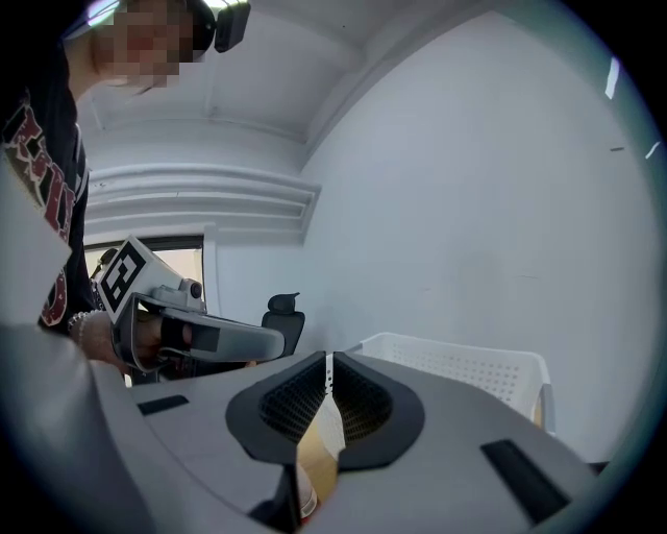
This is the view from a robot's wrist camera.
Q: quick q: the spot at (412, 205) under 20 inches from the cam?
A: no
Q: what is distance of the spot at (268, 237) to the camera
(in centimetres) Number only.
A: 164.1
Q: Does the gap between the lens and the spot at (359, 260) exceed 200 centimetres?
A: no
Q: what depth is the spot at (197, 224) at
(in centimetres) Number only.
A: 124.4
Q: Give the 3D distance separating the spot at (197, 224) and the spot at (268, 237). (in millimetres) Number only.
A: 741
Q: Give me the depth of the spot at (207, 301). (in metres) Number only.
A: 1.235
